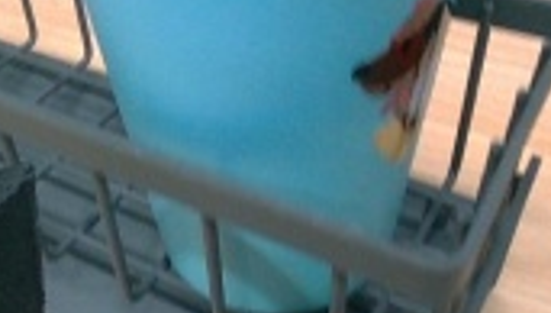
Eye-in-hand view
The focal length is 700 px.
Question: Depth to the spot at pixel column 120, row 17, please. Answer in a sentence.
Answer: The spot at pixel column 120, row 17 lies at roughly 121 mm from the camera.

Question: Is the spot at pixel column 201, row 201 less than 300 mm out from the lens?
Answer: yes

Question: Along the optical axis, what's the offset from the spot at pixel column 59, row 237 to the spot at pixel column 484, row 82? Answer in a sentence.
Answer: The depth gap between the spot at pixel column 59, row 237 and the farther spot at pixel column 484, row 82 is 108 mm.

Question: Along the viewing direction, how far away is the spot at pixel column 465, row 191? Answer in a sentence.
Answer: The z-distance from the camera to the spot at pixel column 465, row 191 is 264 mm.

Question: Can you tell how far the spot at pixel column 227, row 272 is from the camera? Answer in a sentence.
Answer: The distance from the camera to the spot at pixel column 227, row 272 is 167 mm.

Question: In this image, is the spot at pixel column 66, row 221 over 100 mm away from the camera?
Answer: yes

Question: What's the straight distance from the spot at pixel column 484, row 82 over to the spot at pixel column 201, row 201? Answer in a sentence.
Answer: The Euclidean distance from the spot at pixel column 484, row 82 to the spot at pixel column 201, row 201 measures 225 mm.

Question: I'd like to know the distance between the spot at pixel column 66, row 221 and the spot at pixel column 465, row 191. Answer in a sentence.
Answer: A straight line from the spot at pixel column 66, row 221 to the spot at pixel column 465, row 191 would be 145 mm long.

